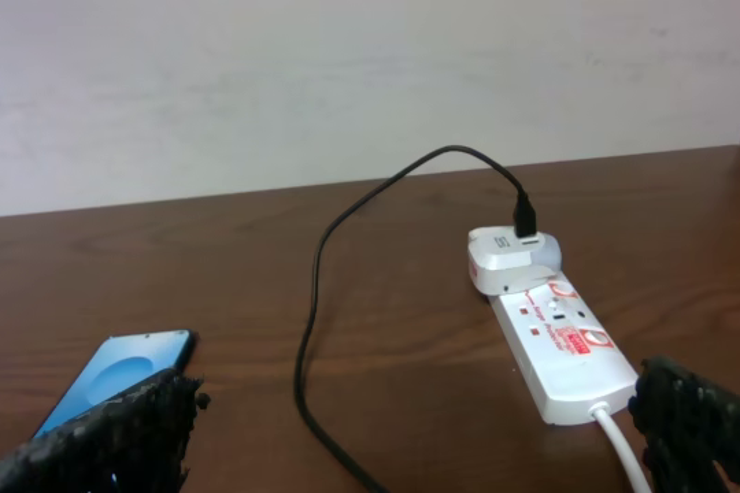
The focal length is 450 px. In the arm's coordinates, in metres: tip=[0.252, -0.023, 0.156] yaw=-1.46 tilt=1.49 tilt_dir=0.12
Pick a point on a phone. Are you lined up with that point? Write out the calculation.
Phone: pixel (130, 356)
Where the gripper would land if it went straight down: below the image
Offset right in the image ≈ -0.222 m
Offset up in the image ≈ 0.186 m
Image right, in the arm's axes = (cos(yaw), sin(yaw)) = (cos(-1.46), sin(-1.46)) = (0.111, -0.994)
Image up, in the arm's axes = (-sin(yaw), cos(yaw)) = (0.994, 0.111)
Move = offset right × image right + offset up × image up = -0.222 × (0.111, -0.994) + 0.186 × (0.994, 0.111) = (0.160, 0.241) m
Goal = tip + move = (0.252, -0.023) + (0.160, 0.241) = (0.412, 0.218) m
Length of the move = √(0.160² + 0.241²) = 0.289 m
Lined up (within 0.02 m)? 0.289 ≥ 0.02, so no
